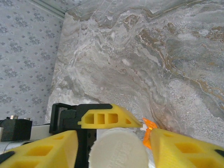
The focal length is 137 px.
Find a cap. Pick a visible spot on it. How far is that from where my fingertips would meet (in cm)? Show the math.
Where the fingertips would meet: at (114, 135), depth ~ 9.3 cm
Cap: at (117, 148), depth ~ 9.3 cm
Ahead = object depth - fingertip depth = 9.3 - 9.3 = 0.0 cm
Right of the fingertips ~ 0.2 cm
Down from the fingertips ~ 0.9 cm
Distance = sqrt(ahead**2 + right**2 + down**2) = sqrt(0.0**2 + 0.2**2 + 0.9**2) = 0.9 cm
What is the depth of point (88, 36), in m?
0.519
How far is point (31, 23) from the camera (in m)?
0.633
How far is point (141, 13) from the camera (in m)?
0.369
